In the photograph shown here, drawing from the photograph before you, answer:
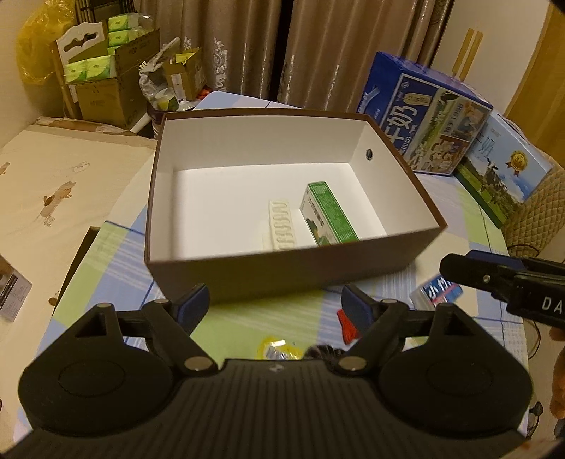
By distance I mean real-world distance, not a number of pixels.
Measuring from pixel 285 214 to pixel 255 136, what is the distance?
15.1 cm

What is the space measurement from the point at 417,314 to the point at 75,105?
1.460 metres

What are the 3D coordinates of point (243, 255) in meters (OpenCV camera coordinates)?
(-0.027, 0.027, 0.220)

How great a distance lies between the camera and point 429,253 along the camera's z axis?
0.408m

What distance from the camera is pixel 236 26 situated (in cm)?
120.9

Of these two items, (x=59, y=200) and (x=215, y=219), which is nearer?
(x=215, y=219)

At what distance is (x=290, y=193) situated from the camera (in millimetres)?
440

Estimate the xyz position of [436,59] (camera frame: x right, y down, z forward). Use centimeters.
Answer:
(81.1, -82.7, 94.9)

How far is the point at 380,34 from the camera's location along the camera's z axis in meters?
1.062

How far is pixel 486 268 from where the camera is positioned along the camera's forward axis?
0.120 metres

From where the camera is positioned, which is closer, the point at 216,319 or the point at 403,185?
the point at 216,319

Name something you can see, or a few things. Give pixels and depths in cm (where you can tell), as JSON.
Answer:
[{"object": "green carton", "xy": [330, 219], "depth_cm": 34.4}, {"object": "yellow wrapper", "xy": [278, 348], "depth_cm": 28.2}, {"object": "pale ridged strip", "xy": [283, 226], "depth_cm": 34.2}, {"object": "brown box", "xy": [283, 268], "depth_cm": 25.9}, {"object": "small blue-and-white pack", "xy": [438, 291], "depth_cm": 32.6}, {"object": "red packet", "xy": [348, 327]}]

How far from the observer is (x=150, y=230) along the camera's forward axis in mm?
230

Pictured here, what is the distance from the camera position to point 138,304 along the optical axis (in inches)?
11.44

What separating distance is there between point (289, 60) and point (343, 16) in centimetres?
40.9

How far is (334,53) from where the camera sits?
1.210 metres

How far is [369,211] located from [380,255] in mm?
167

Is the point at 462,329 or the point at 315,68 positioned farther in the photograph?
the point at 315,68
